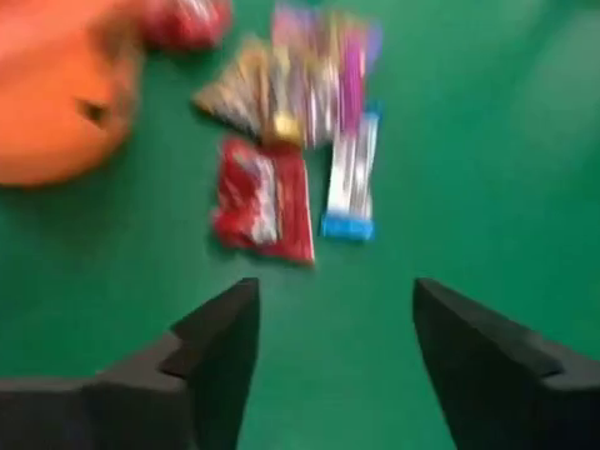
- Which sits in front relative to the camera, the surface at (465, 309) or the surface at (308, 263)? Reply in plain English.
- For the surface at (465, 309) versus the surface at (308, 263), closer to the camera is the surface at (465, 309).
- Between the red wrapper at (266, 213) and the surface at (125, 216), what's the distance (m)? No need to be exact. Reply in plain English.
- The segment joining the red wrapper at (266, 213) and the surface at (125, 216) has a length of 0.08 meters.
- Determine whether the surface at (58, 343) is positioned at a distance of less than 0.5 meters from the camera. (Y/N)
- Y
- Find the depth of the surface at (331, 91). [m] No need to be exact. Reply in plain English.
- The camera sees the surface at (331, 91) at a depth of 0.25 meters.
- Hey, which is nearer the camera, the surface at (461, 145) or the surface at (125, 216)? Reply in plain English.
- Weighing the surface at (461, 145) against the surface at (125, 216) for camera distance, the nearer is the surface at (125, 216).
